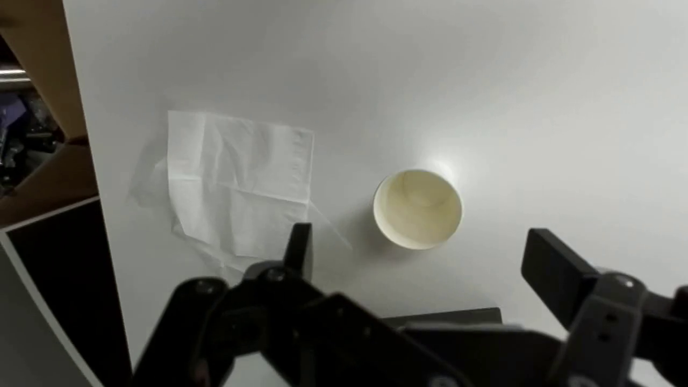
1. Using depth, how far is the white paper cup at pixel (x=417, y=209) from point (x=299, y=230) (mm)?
365
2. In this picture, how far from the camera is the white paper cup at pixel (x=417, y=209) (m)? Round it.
0.50
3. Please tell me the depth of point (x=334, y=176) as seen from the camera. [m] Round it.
0.53
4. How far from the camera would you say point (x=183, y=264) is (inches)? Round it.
26
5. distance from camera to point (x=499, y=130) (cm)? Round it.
45
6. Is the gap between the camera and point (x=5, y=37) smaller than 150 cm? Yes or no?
yes
